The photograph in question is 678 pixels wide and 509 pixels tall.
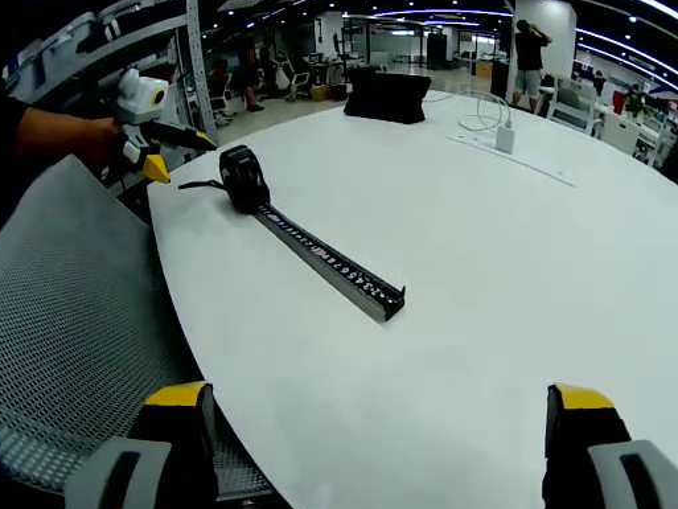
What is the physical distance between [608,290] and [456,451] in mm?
252

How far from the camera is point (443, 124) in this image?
62.9 centimetres

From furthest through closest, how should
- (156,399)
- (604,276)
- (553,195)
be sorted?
(553,195) → (604,276) → (156,399)

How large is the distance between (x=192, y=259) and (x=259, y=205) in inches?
4.60

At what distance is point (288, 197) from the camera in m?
0.40

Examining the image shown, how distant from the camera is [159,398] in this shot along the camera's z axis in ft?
0.27

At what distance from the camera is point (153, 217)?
16.78 inches

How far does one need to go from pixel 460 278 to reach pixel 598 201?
369mm

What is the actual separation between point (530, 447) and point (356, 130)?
0.66m

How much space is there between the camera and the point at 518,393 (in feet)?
0.52

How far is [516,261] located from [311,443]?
0.859ft

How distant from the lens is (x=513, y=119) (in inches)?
27.80

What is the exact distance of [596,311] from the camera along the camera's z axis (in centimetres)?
18.9

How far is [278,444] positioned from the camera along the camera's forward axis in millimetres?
158

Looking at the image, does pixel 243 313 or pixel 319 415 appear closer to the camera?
pixel 319 415

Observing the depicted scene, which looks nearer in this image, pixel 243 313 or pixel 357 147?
pixel 243 313

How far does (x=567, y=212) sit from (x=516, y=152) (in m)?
0.23

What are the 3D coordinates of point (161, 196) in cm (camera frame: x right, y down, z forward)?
(-37.0, -11.9, 48.9)

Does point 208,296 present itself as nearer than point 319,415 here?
No

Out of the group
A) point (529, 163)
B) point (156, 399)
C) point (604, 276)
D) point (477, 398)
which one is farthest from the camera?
point (529, 163)

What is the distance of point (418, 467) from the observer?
0.446 feet

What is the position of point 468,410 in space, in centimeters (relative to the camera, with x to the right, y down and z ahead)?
(8.7, 11.0, 15.9)

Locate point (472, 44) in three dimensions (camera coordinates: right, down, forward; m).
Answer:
(2.781, -4.724, 4.402)
